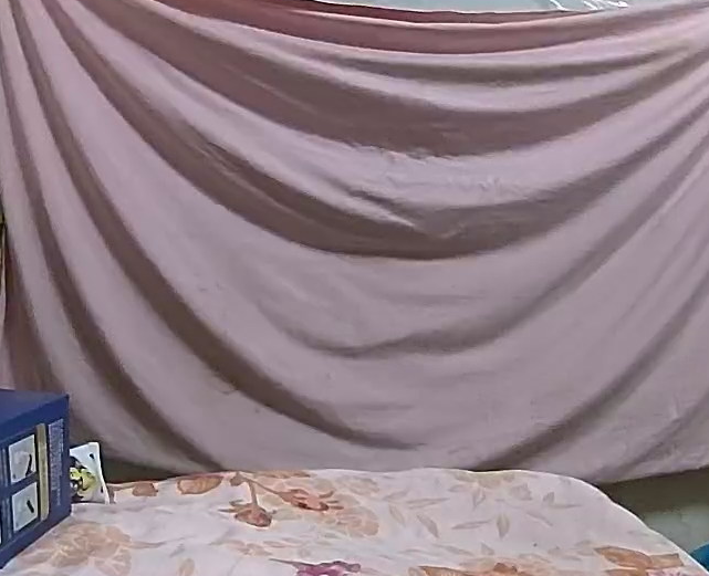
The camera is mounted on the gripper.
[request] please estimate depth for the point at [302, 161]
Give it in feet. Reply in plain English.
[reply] I'd say 4.1 ft.
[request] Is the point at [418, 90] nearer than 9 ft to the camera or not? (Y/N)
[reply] Y
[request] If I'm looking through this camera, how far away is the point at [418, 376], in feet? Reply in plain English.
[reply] It's about 4.1 ft away.
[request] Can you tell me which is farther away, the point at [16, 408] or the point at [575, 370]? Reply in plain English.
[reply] Looks like the point at [575, 370].
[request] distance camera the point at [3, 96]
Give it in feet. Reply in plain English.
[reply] That's 3.9 ft.
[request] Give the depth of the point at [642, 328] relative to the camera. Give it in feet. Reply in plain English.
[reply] Roughly 4.1 ft.
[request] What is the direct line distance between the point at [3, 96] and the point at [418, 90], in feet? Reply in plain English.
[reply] Looks like 2.6 ft.
